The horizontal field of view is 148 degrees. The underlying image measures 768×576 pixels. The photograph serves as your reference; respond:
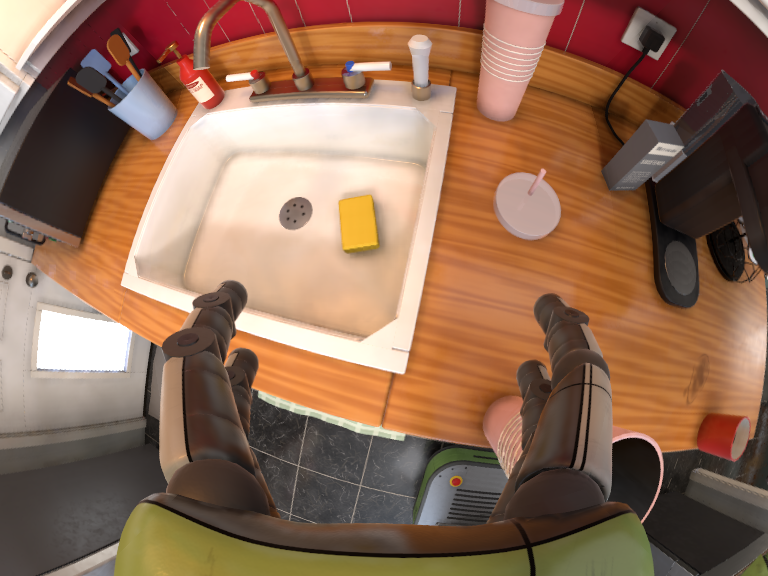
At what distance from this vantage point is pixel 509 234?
15.39 inches

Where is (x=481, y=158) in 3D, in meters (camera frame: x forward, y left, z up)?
(0.419, -0.153, 0.203)

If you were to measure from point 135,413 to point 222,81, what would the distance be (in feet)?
6.115

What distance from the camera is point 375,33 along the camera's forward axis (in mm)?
407

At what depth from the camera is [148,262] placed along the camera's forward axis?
0.501 m

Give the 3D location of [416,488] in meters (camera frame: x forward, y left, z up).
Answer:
(1.133, -0.147, -0.909)

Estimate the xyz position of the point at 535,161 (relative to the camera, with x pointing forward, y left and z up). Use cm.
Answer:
(40.9, -24.5, 20.5)

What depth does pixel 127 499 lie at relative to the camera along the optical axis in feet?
2.389

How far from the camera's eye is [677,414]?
0.972ft

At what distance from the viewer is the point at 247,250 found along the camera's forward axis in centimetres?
60.9

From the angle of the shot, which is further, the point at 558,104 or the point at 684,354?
the point at 558,104

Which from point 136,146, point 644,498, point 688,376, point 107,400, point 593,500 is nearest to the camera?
point 593,500

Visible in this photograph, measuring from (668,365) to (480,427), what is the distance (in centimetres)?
34.7

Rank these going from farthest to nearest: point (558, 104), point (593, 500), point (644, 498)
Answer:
point (558, 104) > point (644, 498) > point (593, 500)

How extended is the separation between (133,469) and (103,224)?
1.339m

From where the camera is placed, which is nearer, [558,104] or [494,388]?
[494,388]

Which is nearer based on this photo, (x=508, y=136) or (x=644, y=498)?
(x=644, y=498)

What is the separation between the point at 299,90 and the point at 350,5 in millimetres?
196

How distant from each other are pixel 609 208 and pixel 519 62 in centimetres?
27.1

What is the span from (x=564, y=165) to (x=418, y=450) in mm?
1207

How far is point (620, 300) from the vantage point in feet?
1.153

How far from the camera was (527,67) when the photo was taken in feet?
0.991

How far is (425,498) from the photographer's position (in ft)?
2.961
